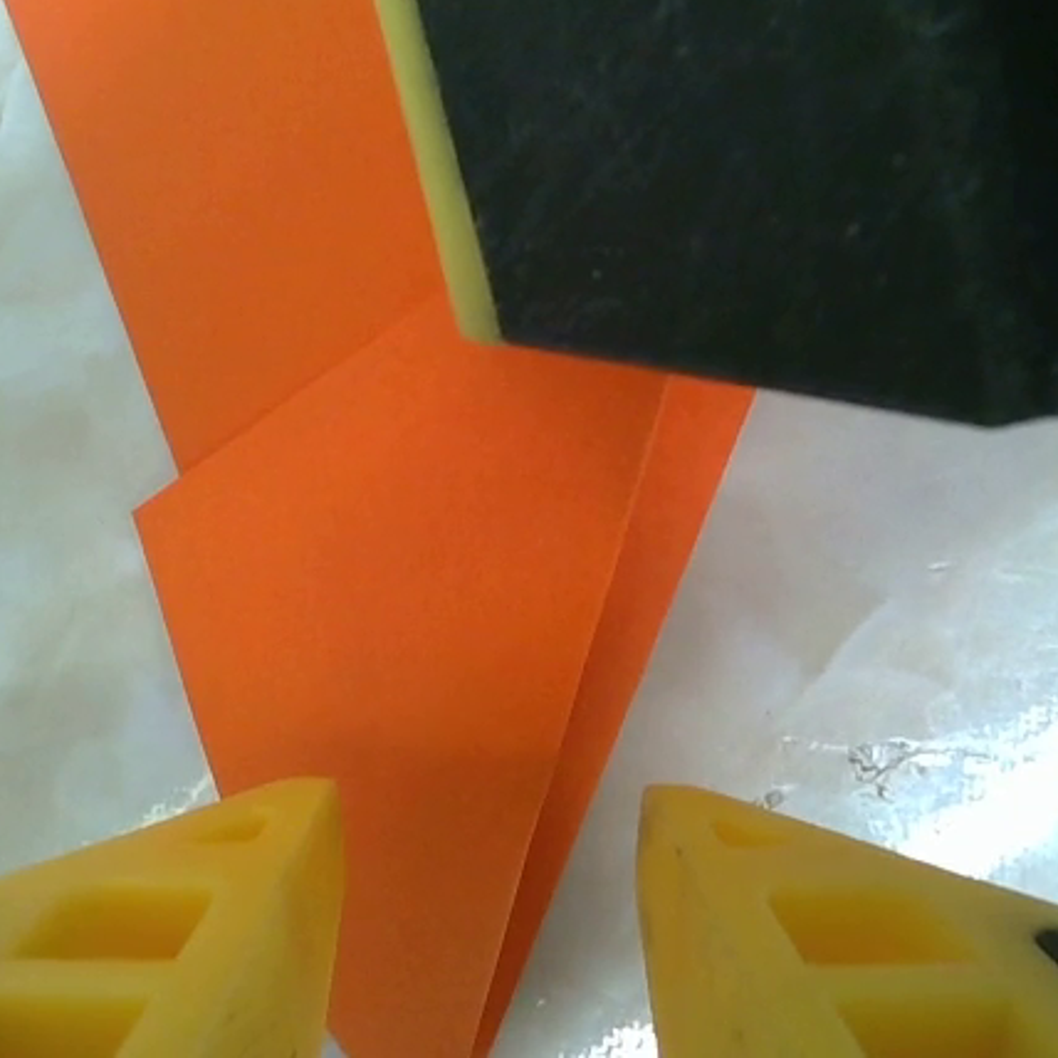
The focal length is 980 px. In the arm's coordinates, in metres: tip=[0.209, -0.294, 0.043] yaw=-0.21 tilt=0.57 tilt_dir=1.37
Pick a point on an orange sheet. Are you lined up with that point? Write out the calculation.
Orange sheet: at (260, 223)
Where the gripper would land: (492, 777)
Error right in the picture ≈ -0.032 m
Error up in the picture ≈ 0.073 m
Picture right, in the arm's axes = (cos(yaw), sin(yaw)) = (cos(-0.21), sin(-0.21)) = (0.978, -0.208)
Picture up, in the arm's axes = (-sin(yaw), cos(yaw)) = (0.208, 0.978)
Move = error right * picture right + error up * picture up = -0.032 * (0.978, -0.208) + 0.073 * (0.208, 0.978) = (-0.016, 0.078) m
Goal = tip + move = (0.209, -0.294) + (-0.016, 0.078) = (0.193, -0.216) m
Distance to move = sqrt((-0.016)^2 + 0.078^2) = 0.080 m
Lined up (within 0.02 m)? 0.080 >= 0.02, so no
